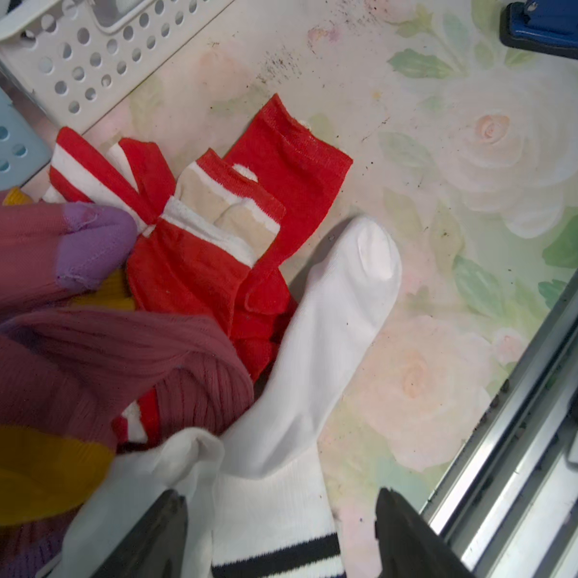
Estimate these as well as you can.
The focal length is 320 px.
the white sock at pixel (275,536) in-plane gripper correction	0.4 centimetres to the left, 9.6 centimetres down
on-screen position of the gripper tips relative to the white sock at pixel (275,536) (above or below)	above
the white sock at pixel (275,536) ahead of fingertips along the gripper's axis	4.3 centimetres
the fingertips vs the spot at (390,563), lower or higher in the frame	higher
